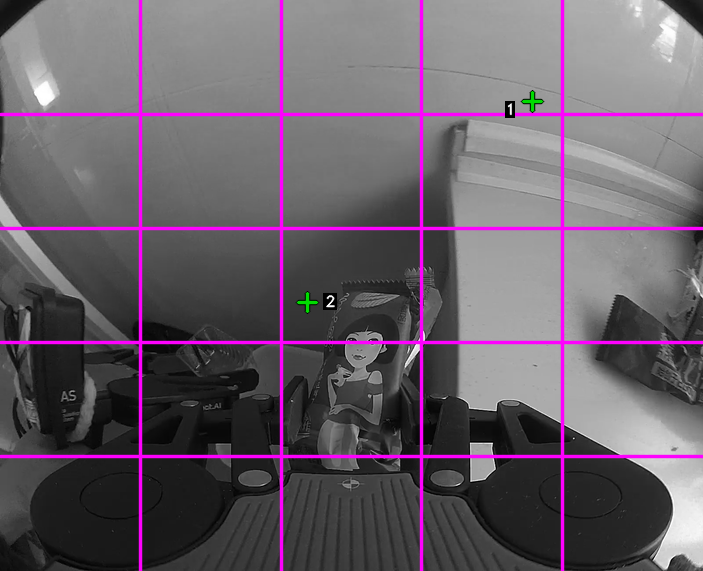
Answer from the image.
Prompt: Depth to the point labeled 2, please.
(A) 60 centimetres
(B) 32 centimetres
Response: (A) 60 centimetres

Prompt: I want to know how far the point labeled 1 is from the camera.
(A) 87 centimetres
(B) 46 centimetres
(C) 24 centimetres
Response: (C) 24 centimetres

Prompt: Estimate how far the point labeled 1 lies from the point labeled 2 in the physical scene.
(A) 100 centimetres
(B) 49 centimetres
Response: (B) 49 centimetres

